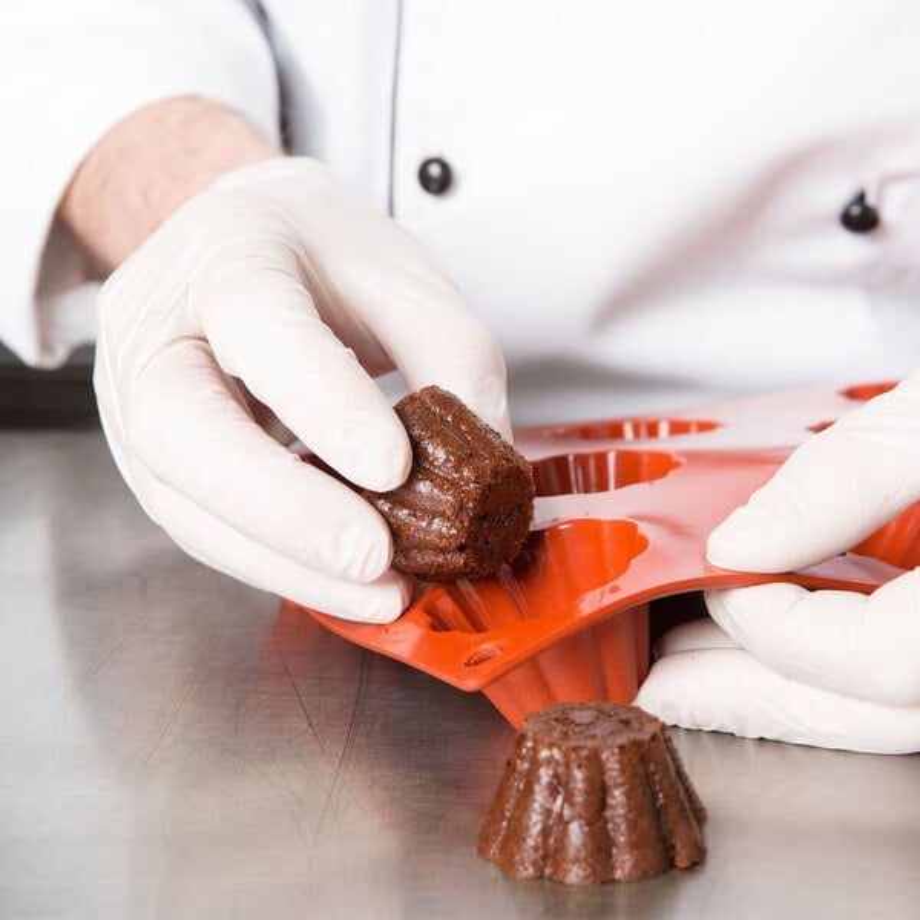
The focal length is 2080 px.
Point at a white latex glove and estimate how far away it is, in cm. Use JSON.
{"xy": [279, 370], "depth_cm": 57.5}
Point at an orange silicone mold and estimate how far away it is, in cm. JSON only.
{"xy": [618, 549], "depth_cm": 57.7}
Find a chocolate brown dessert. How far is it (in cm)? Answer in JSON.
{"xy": [594, 799], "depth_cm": 48.6}
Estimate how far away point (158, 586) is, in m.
0.698
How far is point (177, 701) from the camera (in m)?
0.590
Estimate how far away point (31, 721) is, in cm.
58.2
